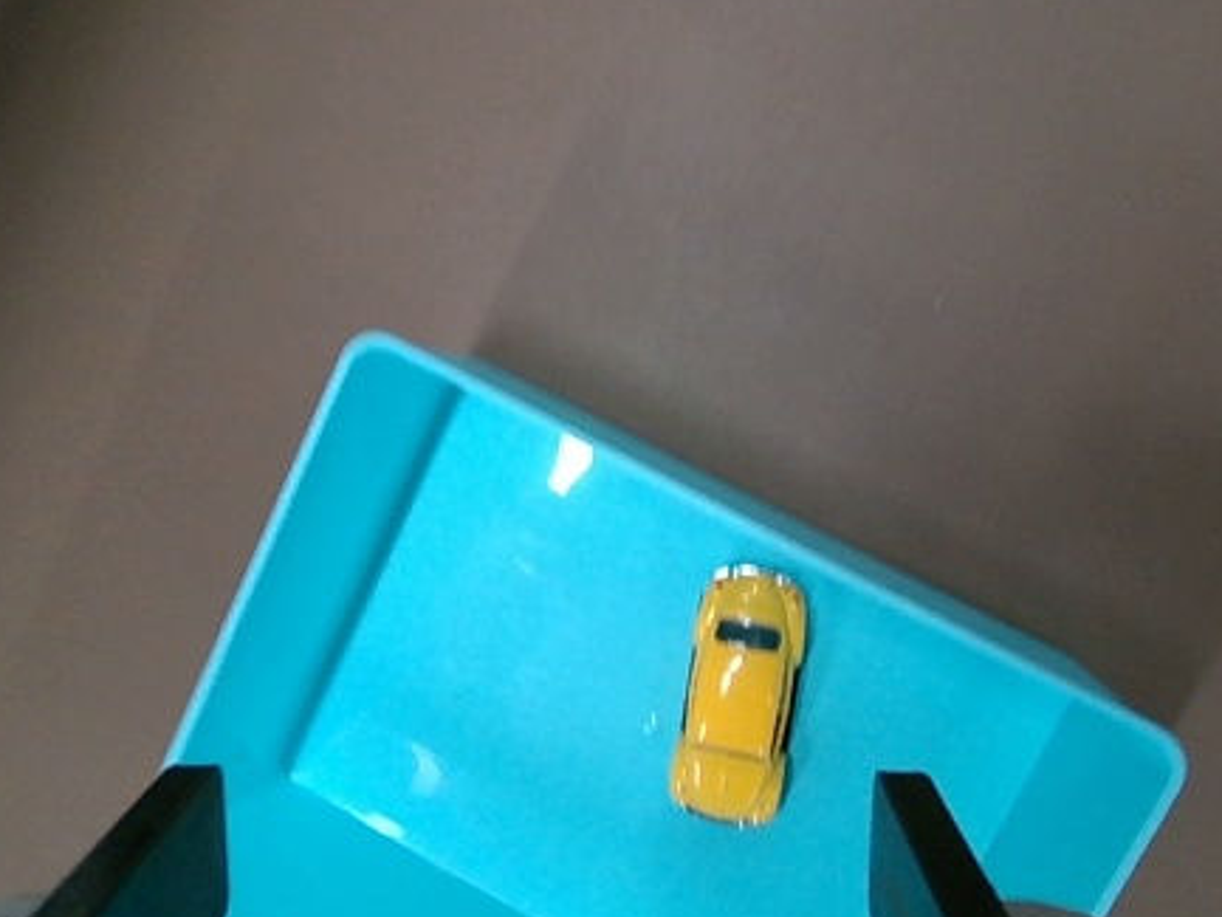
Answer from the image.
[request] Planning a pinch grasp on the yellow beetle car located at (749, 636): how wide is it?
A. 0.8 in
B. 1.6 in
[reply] B. 1.6 in
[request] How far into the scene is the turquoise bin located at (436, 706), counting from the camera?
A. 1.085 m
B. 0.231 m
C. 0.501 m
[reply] C. 0.501 m
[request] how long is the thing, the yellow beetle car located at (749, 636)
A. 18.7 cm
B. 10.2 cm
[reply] B. 10.2 cm
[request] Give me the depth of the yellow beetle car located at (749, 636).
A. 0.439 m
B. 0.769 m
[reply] A. 0.439 m
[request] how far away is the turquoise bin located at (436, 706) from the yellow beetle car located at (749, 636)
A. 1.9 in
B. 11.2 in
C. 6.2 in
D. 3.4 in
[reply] C. 6.2 in
